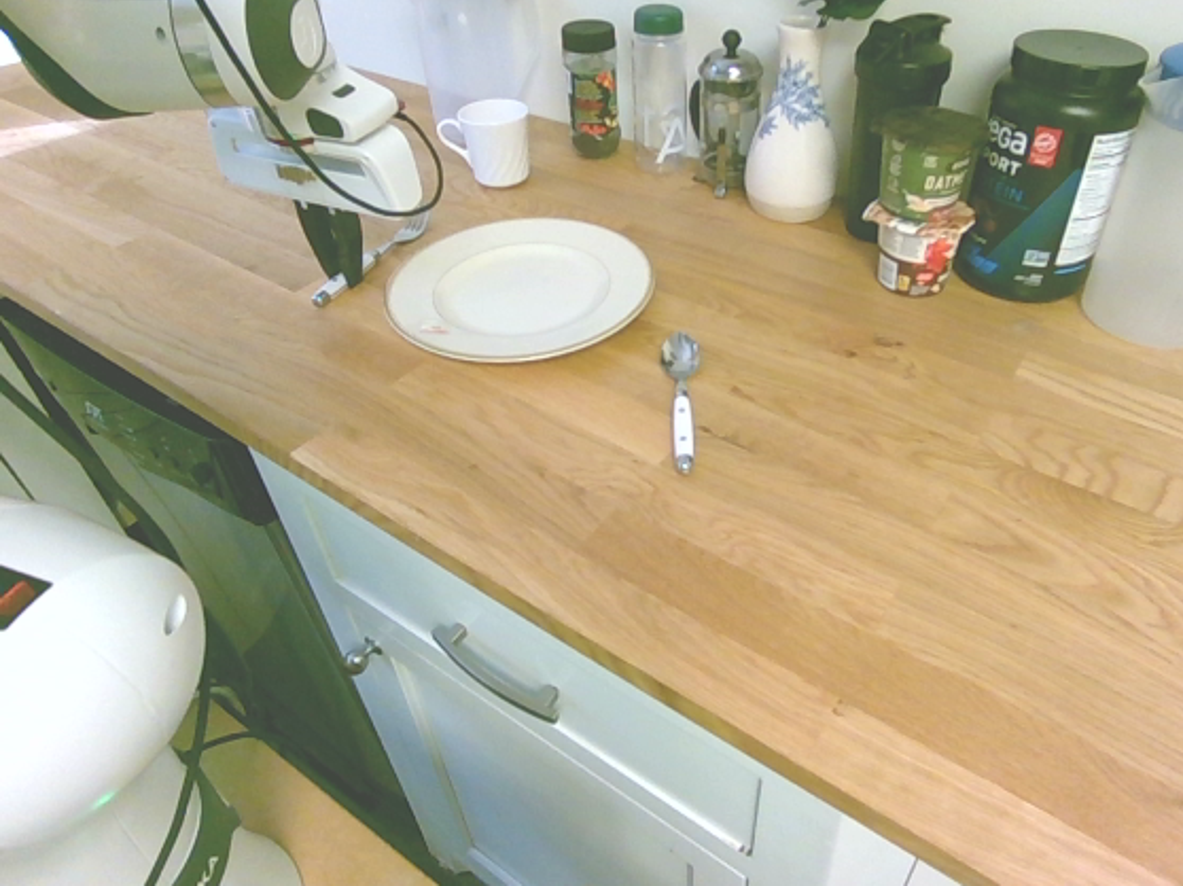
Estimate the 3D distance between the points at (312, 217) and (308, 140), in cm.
9.2
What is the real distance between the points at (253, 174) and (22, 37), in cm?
24.3
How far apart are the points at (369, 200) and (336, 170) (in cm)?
3.7
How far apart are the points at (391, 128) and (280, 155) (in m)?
0.111
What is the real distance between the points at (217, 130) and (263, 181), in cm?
5.5
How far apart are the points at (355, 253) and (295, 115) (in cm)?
16.2
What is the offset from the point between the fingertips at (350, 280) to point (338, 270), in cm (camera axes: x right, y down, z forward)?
-0.6, -0.9, -1.5
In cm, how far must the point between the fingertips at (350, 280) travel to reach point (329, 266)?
2.7
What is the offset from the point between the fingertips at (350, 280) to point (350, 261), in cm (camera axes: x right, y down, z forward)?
1.2, -1.5, -3.0
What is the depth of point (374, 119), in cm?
68.6
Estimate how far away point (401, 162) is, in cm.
71.7
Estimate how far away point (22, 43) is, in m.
0.527
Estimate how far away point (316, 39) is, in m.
0.618
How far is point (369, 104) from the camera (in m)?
0.687
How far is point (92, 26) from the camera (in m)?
0.541
